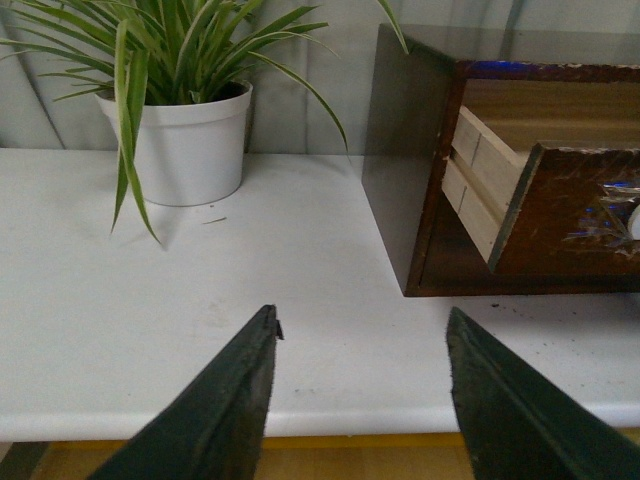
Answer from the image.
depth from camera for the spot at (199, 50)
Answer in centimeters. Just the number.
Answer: 44.6
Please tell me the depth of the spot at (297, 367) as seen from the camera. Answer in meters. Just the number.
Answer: 0.307
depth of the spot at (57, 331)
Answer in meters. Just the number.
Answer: 0.329
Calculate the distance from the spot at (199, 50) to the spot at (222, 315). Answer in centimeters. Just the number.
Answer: 30.1
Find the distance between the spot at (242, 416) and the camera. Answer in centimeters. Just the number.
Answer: 7.3
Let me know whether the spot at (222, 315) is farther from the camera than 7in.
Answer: yes
